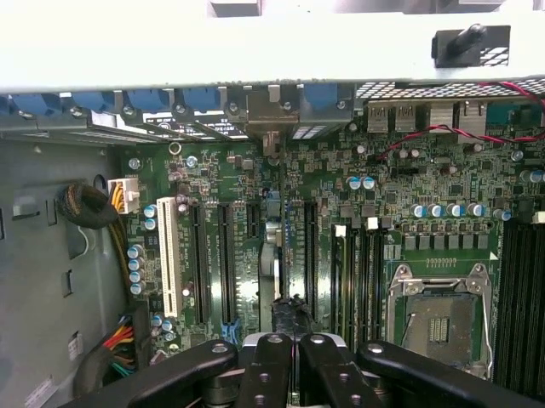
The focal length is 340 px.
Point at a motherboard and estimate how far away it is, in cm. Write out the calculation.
Location: (387, 244)
Edge pixels: (127, 227), (502, 253)
Size in the image = √((502 − 127)² + (253 − 227)²) = 376 px
Physical size ≈ 27.5 cm
Depth = focal length × physical size / size in the image = 340 × 27.5 / 376 = 24.9 cm
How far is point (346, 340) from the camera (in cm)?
25.1
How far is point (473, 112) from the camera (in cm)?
20.2
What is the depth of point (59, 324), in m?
0.18
